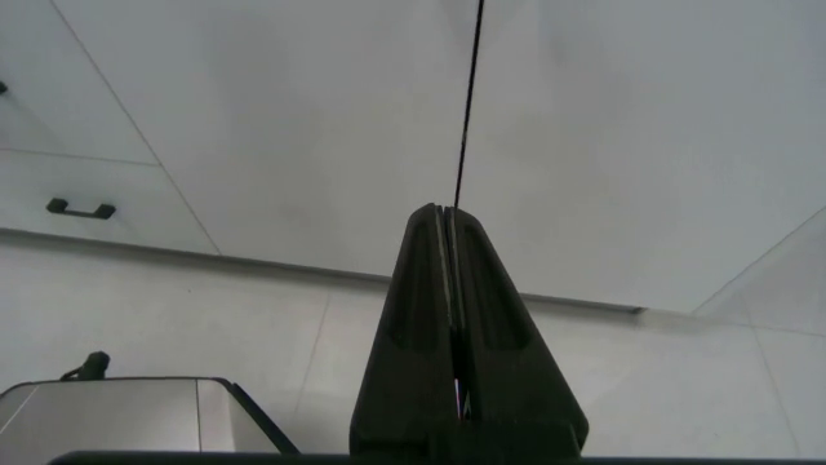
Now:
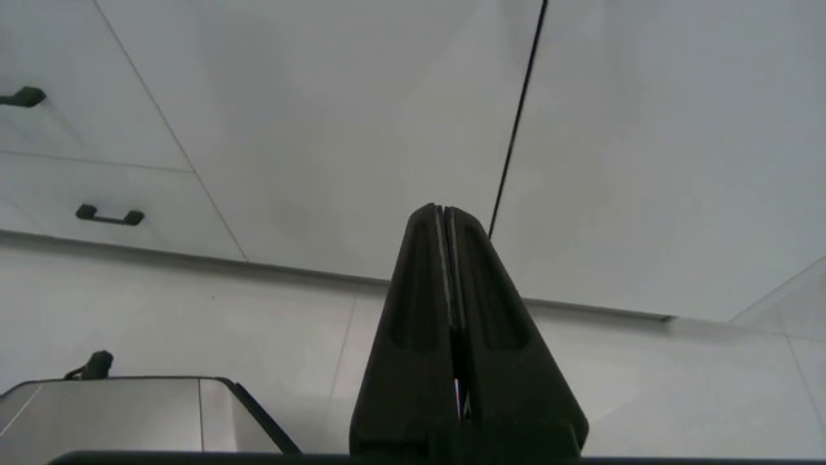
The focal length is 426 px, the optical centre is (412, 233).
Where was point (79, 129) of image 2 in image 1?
[43, 122]
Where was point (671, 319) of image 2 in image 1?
[641, 311]
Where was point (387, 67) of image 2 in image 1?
[340, 60]
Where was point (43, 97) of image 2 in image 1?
[4, 90]
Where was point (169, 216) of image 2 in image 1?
[140, 210]
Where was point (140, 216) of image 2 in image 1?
[111, 210]
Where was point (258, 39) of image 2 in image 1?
[212, 32]
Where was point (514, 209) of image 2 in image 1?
[476, 201]
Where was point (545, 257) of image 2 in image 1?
[511, 249]
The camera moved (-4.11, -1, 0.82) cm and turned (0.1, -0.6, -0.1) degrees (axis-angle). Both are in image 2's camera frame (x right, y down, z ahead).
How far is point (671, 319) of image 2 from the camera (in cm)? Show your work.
In image 1: (641, 311)
Lens distortion: small
Corrected for the turn = (641, 311) rotated by (-0.1, 0.6, 0.1) degrees = (647, 313)
Parallax in x = 647 − 671 = -24 px
Pixels from centre = 647 − 412 = 235 px
Depth = (focal length × move right − pixels from centre × move ahead) / parallax = (426 × (-4.11) − 235 × 0.82) / (-24) = (-1750.86 − 192.7) / (-24) = -1943.56 / (-24) = 81.0 cm
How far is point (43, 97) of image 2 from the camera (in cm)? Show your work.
In image 1: (4, 90)
Lens distortion: small
Corrected for the turn = (4, 90) rotated by (-0.1, 0.6, 0.1) degrees = (13, 92)
Parallax in x = 13 − 43 = -30 px
Pixels from centre = 13 − 412 = -399 px
Depth = (focal length × move right − pixels from centre × move ahead) / parallax = (426 × (-4.11) − (-399) × 0.82) / (-30) = (-1750.86 − (-327.18)) / (-30) = -1423.68 / (-30) = 47.5 cm
